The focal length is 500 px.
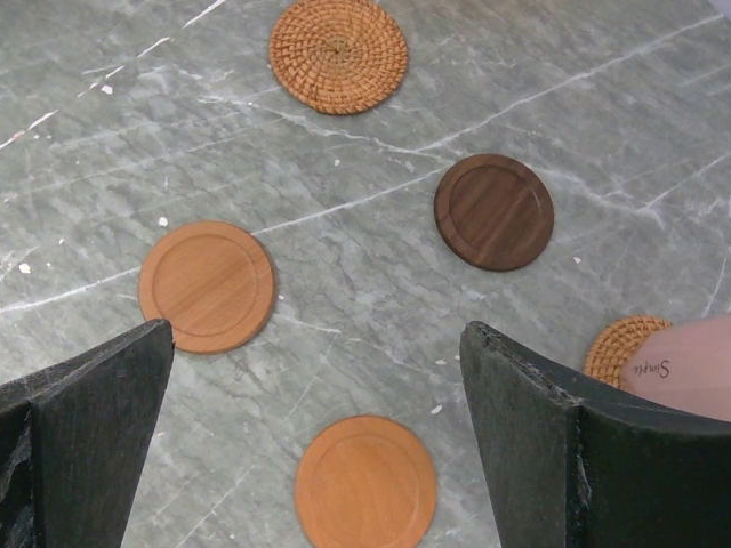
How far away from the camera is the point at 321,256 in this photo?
1.136ft

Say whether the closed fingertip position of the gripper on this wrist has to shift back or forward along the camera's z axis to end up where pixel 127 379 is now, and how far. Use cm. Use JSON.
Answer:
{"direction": "back", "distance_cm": 3.4}

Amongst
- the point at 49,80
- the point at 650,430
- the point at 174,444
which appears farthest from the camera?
the point at 49,80

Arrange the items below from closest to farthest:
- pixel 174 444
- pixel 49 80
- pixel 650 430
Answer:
1. pixel 650 430
2. pixel 174 444
3. pixel 49 80

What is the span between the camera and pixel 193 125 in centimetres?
35.4

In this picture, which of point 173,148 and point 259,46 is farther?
point 259,46

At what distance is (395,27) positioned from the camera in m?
0.391

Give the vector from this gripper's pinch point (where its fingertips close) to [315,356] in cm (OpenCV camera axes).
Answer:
(-1.9, 3.7, 18.2)

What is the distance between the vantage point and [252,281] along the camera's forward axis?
329mm

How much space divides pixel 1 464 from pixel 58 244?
0.297 metres

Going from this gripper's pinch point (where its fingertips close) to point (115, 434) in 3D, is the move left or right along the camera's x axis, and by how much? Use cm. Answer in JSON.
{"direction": "left", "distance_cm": 4.1}

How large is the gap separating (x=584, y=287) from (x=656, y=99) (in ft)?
0.583

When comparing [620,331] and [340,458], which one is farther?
[620,331]

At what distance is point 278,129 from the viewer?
0.363m

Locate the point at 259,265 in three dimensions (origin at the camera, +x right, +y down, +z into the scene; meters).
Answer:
(-0.072, -0.006, 0.332)

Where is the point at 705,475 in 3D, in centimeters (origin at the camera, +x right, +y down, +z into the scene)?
(3.5, 2.1, 5.4)

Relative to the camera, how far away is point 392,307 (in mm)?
346

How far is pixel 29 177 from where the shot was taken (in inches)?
12.91

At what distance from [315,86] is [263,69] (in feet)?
0.143

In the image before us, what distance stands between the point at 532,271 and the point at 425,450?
149 mm

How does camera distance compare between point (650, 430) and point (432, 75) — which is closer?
point (650, 430)

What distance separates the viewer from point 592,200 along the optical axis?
38.8 cm

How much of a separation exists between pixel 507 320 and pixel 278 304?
161mm

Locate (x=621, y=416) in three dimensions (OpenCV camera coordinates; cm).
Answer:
(3.9, 2.1, 7.7)

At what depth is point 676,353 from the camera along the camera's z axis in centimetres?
29.0

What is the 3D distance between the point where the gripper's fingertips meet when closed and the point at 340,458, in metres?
0.194

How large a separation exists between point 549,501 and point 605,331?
0.305 meters
